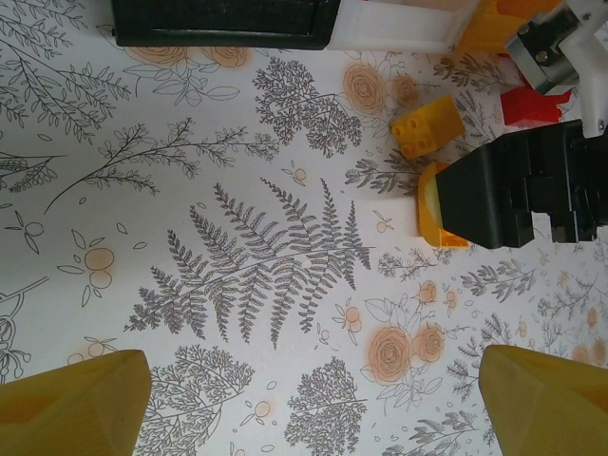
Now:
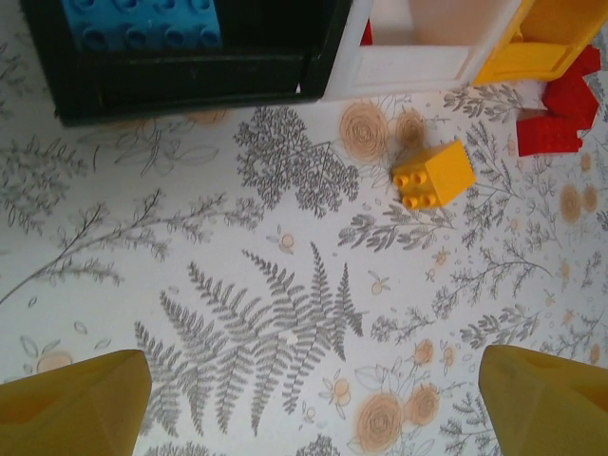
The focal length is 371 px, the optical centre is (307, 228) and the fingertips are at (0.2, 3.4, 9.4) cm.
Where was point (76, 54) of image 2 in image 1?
out of view
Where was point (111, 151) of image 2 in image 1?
[150, 82]
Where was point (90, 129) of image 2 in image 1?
[134, 61]
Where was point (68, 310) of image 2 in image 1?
[112, 211]
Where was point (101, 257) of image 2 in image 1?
[140, 170]
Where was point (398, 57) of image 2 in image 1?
[392, 13]
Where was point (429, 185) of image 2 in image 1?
[424, 129]
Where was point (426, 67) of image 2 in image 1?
[416, 27]
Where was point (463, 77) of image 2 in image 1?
[448, 40]
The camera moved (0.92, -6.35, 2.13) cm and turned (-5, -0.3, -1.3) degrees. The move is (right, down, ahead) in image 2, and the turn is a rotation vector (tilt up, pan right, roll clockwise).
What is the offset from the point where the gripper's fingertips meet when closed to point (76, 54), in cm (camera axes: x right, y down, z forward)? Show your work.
Same point in image 1: out of view, so can't triangulate
Depth by eye: about 12.5 cm
Right of the camera = (x - centre x) * depth / focal length = (76 - 307) * 12.5 / 371 = -7.8 cm
Down from the camera = (y - centre y) * depth / focal length = (54 - 228) * 12.5 / 371 = -5.9 cm
From the fingertips = (right, down, depth) - fingertips = (-7.8, -5.9, 12.5) - (0.2, 3.4, 9.4) = (-8.0, -9.3, 3.1) cm
Would closing now pinch that exact spot? no
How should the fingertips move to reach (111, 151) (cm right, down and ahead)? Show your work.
Same point in image 1: (150, 82)
Lens distortion: small
Corrected for the turn = (150, 82) rotated by (5, 0.3, 1.3) degrees = (150, 40)
Shift in y = 40 - 151 = -111 px
Pixels from centre = 40 - 228 = -188 px
Depth = (focal length * move down - pixels from centre * move ahead) / shift = (371 * (-6.35) - (-188) * 2.13) / (-111) = (-2355.85 - (-400.44)) / (-111) = -1955.41 / (-111) = 17.6 cm
Right of the camera = (x - centre x) * depth / focal length = (111 - 307) * 17.6 / 371 = -9.3 cm
Down from the camera = (y - centre y) * depth / focal length = (151 - 228) * 17.6 / 371 = -3.7 cm
From the fingertips = (right, down, depth) - fingertips = (-9.3, -3.7, 17.6) - (0.2, 3.4, 9.4) = (-9.5, -7.1, 8.2) cm
Would closing now pinch that exact spot? no
